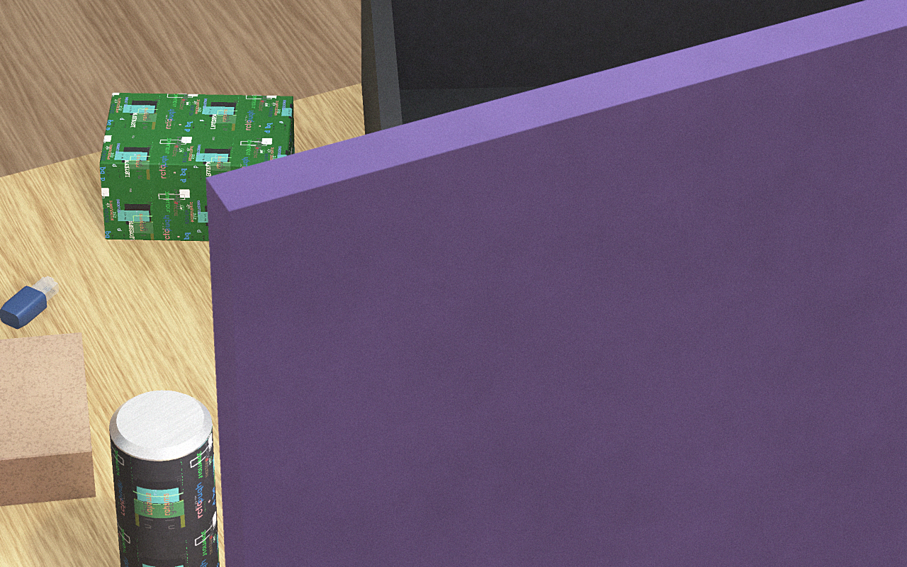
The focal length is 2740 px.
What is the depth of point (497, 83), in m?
1.878
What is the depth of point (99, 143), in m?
3.024
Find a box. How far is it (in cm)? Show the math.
Pixel: (180, 155)
Edges: (195, 240), (198, 94)
Size in the image = √((198 − 195)² + (240 − 94)²) = 146 px
True size ≈ 9.6 cm
Distance = focal length × true size / size in the image = 2740 × 9.6 / 146 = 180.2 cm
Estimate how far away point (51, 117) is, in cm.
306.1
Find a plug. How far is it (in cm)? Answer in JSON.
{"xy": [28, 302], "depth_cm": 167.5}
